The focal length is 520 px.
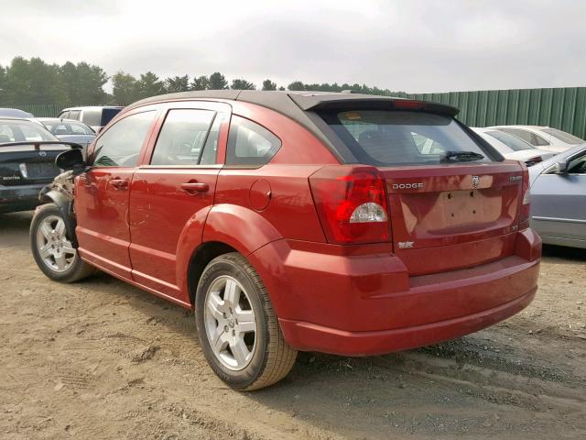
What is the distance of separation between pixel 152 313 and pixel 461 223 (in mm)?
2680

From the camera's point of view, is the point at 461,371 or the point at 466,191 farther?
the point at 461,371

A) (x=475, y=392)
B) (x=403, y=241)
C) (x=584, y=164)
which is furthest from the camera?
(x=584, y=164)

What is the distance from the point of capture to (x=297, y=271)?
256cm

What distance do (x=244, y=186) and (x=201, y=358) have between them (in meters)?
1.31

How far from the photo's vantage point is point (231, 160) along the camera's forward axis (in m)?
3.09

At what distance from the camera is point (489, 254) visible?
294 centimetres

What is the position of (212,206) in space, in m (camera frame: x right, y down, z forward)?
(-0.47, -0.08, 3.06)

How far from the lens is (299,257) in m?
2.58

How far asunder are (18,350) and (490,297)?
10.0 ft

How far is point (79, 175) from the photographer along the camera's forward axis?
4543mm

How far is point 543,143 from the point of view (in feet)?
35.4

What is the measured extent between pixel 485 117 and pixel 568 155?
1125 centimetres

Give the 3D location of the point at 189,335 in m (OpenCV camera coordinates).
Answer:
(-0.77, 0.85, 3.86)

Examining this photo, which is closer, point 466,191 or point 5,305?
point 466,191

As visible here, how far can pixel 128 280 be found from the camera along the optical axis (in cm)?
398

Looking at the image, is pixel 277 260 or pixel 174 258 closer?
pixel 277 260

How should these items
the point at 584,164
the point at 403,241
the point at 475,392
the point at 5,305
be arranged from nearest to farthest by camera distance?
the point at 403,241
the point at 475,392
the point at 5,305
the point at 584,164

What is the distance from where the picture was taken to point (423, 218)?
2.62 m

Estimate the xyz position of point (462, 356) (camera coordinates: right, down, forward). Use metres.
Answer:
(1.15, 0.92, 3.52)

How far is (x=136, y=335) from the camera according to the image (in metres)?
3.85

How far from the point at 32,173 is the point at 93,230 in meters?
3.45

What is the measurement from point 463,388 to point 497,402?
0.70 ft
